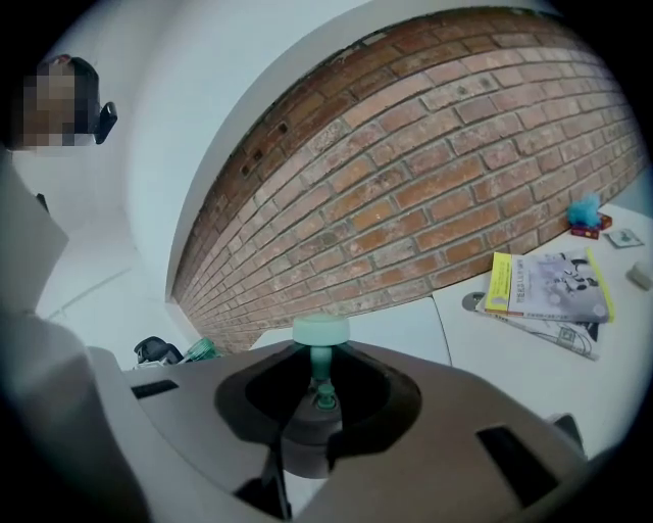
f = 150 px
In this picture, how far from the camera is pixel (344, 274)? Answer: About 47.0 centimeters
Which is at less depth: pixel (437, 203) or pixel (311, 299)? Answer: Pixel (437, 203)
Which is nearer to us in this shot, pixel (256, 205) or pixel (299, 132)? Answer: Pixel (299, 132)
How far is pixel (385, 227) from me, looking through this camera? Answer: About 37.1 centimeters
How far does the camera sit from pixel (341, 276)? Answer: About 47.8 centimeters
